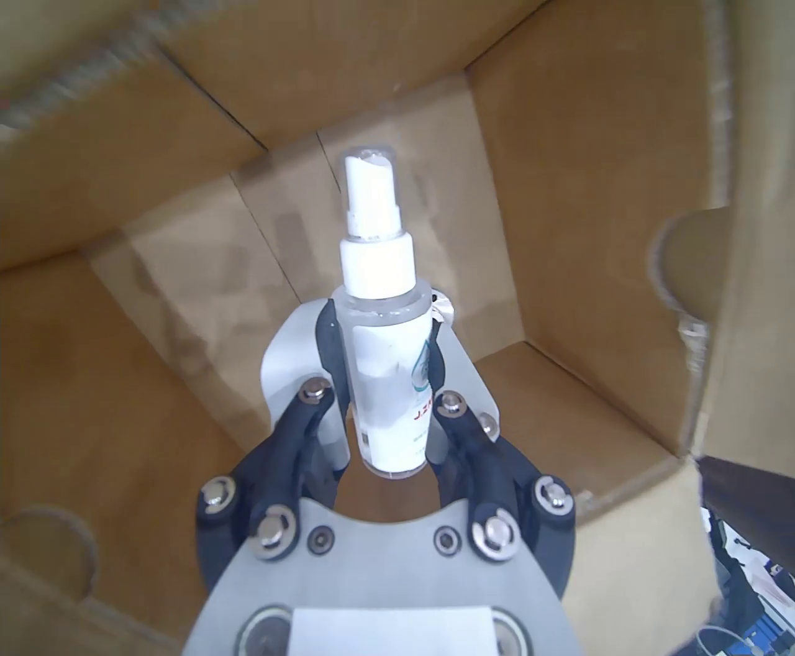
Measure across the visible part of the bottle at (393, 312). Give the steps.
Actual span ≈ 3.5 cm
Endpoints: (337, 313), (430, 312)
Span in the image = √((430 − 337)² + (313 − 312)²) = 93 px
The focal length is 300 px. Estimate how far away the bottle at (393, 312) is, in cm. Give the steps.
Distance = focal length × actual span / span in the image = 300 × 3.5 / 93 = 11.3 cm
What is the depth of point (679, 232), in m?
0.112
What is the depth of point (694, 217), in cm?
10.4
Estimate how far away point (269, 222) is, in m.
0.208
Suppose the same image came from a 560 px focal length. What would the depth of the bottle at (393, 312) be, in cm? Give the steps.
Distance = focal length × actual span / span in the image = 560 × 3.5 / 93 = 21.1 cm
